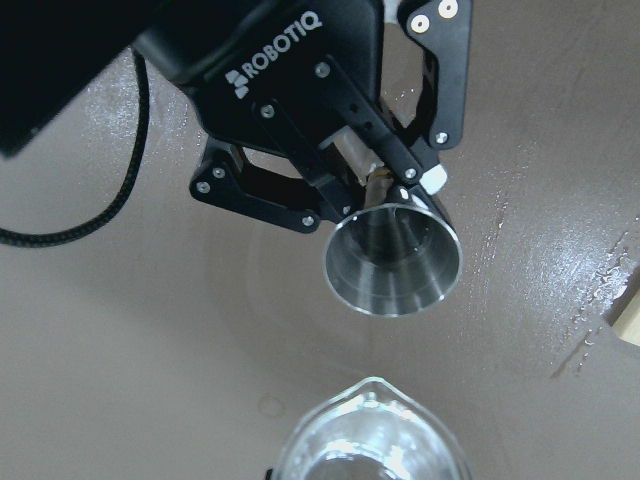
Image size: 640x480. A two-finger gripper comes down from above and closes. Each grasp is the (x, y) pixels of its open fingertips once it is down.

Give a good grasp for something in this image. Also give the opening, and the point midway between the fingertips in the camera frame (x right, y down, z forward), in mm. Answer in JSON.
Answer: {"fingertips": [[307, 228], [487, 245]], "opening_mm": 69, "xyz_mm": [29, -1, 180]}

